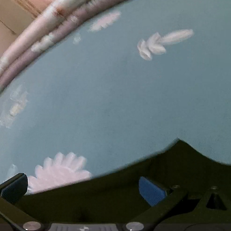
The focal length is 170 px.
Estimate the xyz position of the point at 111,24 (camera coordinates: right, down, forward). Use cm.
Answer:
(-0.1, -30.3, 52.2)

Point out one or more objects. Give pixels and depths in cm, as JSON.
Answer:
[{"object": "bed", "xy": [113, 96], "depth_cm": 27.3}]

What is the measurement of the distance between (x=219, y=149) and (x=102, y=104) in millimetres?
189

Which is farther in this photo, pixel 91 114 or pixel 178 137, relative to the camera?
pixel 91 114

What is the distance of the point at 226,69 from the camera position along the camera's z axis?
0.592 feet

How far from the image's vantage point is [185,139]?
0.16 m

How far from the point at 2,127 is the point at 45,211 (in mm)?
509

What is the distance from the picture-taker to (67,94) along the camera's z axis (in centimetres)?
37.6

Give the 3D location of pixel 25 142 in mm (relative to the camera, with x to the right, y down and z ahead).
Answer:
(-206, 59, 360)

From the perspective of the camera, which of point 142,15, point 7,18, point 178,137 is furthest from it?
point 7,18

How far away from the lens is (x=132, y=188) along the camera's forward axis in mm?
142

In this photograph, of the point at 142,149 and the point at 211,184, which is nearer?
the point at 211,184

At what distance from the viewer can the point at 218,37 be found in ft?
0.71

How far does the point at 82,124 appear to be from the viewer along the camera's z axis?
277 mm

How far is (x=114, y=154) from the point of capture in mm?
202

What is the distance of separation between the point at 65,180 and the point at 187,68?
229 millimetres

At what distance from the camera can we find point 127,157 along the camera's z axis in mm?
188

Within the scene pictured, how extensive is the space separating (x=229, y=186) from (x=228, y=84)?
0.389ft
